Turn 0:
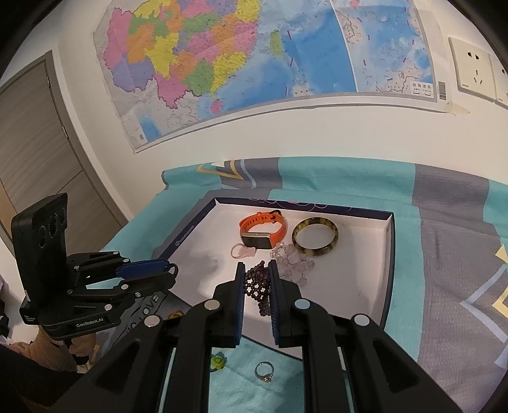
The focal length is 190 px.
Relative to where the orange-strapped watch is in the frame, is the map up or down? up
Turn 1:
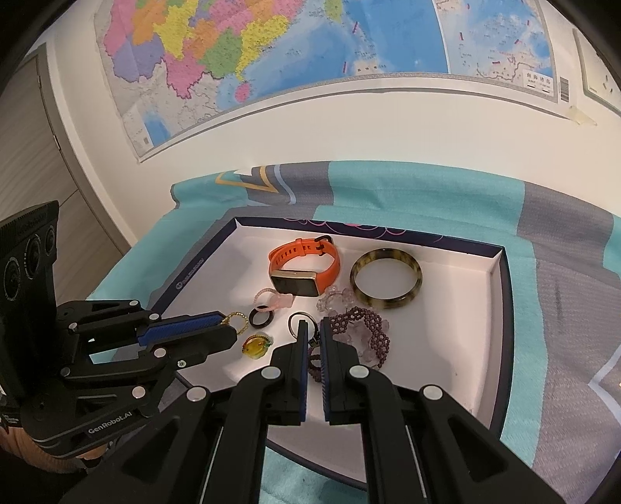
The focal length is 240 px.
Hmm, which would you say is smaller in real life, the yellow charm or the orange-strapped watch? the yellow charm
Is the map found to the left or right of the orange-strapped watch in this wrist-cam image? left
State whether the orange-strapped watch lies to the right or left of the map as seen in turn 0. right
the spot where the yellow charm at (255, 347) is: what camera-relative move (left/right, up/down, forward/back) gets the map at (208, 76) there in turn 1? 12.3cm right, 37.0cm down, 8.9cm back
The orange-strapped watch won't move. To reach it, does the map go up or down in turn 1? down
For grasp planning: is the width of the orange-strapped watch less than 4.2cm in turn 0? no
